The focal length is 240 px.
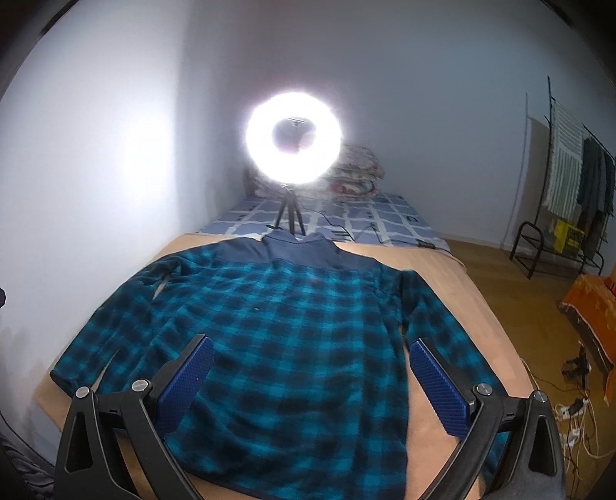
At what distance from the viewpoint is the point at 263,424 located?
0.857 ft

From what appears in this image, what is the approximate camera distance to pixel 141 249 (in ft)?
2.270

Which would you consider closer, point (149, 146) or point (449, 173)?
point (149, 146)

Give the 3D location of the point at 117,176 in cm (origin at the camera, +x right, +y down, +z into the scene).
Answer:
(-57.7, -27.5, 51.8)

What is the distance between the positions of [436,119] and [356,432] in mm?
2098

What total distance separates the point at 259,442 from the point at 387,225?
0.970 meters

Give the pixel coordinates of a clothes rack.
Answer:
(550,144)

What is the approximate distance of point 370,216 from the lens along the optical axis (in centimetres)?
110.3

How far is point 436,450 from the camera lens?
0.218 metres

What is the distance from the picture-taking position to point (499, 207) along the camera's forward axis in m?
1.718

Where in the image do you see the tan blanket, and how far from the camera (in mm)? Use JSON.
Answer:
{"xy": [474, 304], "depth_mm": 528}

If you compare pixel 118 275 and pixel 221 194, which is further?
pixel 221 194

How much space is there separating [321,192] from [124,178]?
1.002 m

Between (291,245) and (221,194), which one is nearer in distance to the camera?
(291,245)

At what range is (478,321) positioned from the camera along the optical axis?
1.536 feet

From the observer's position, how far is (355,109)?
1519 mm

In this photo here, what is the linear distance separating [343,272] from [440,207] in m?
1.733

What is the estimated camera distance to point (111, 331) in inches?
13.97

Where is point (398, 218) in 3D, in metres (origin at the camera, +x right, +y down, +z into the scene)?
(0.465, -0.242, 1.134)
